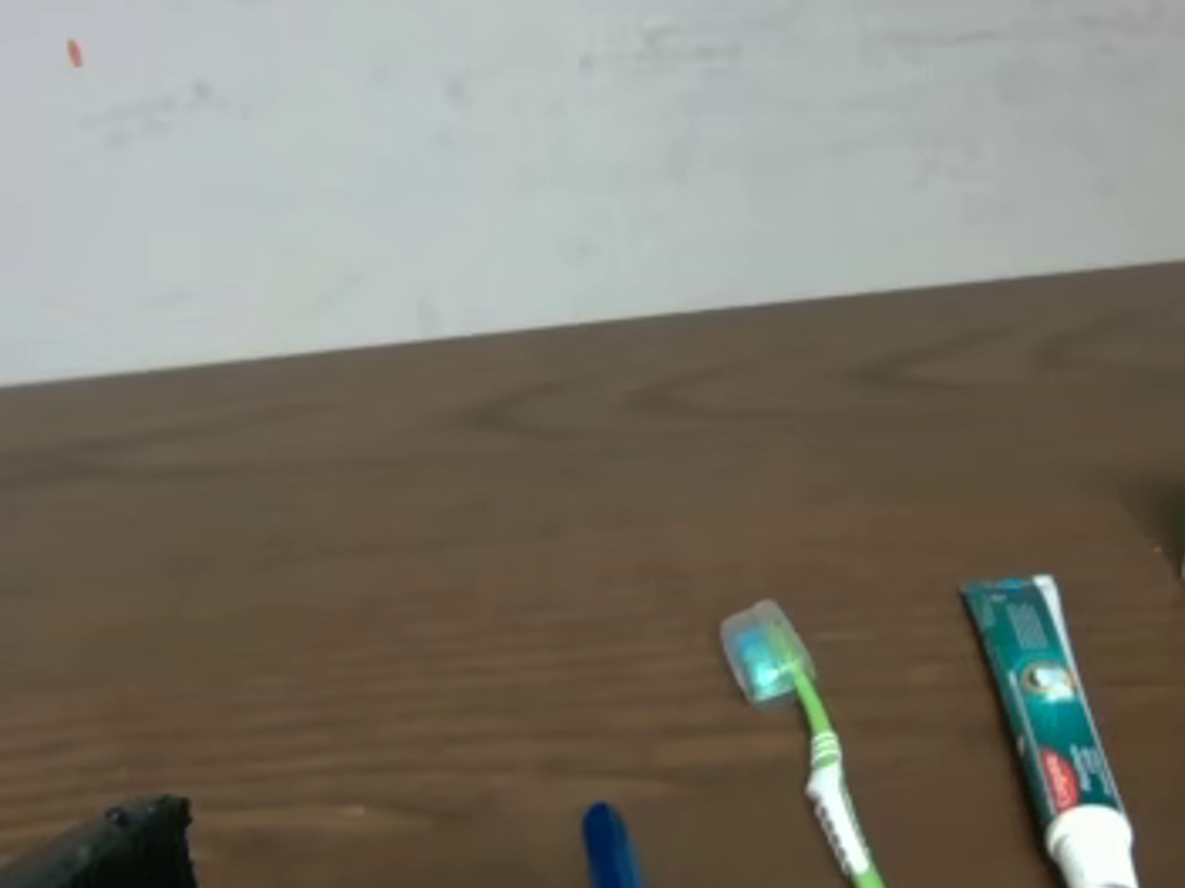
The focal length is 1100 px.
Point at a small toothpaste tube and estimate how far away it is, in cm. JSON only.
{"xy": [1011, 607], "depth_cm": 36.6}
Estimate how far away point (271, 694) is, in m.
0.373
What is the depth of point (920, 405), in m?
0.525
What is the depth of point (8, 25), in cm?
51.9
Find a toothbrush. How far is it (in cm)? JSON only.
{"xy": [765, 654], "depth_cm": 36.1}
